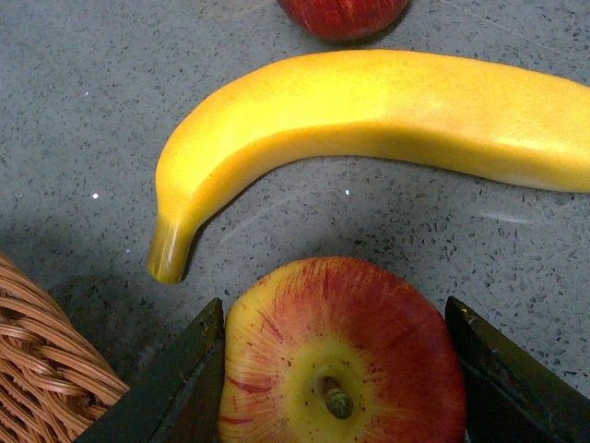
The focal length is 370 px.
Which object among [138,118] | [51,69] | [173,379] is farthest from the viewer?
[51,69]

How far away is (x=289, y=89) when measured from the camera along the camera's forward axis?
5.64 inches

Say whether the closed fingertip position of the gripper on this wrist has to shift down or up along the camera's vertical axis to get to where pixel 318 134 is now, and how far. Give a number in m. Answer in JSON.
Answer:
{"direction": "up", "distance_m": 0.057}

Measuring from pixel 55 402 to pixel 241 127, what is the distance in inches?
4.25

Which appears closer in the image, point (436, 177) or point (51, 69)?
point (436, 177)

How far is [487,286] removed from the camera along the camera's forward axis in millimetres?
137

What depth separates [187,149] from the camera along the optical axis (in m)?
0.151

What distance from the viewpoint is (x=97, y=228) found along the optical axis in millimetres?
190

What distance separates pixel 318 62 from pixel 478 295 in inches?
4.23

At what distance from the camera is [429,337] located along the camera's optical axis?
0.264 ft

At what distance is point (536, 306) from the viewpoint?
0.131 m

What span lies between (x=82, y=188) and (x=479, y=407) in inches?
8.17

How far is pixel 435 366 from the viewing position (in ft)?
0.257

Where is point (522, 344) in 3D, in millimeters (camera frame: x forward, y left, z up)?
(129, -81, -42)

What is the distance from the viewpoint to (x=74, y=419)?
9.0 centimetres

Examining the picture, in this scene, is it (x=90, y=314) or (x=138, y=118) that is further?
(x=138, y=118)

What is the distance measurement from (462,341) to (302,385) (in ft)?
0.128

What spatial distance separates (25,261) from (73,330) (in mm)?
124

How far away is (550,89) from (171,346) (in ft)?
0.447

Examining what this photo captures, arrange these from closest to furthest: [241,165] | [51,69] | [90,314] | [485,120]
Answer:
[485,120], [241,165], [90,314], [51,69]

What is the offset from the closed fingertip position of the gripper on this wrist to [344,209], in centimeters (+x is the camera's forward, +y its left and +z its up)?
(5.9, -1.3, 2.9)

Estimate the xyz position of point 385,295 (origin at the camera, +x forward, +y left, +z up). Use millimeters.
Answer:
(84, -21, -16)

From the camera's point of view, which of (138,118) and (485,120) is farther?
(138,118)

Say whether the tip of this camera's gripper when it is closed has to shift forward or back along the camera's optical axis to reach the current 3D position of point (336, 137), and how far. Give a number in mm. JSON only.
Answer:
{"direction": "forward", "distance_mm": 42}

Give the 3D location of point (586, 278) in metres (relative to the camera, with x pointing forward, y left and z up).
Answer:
(0.130, -0.104, -0.018)

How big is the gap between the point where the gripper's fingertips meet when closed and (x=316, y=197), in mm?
73

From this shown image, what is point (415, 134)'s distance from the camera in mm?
130
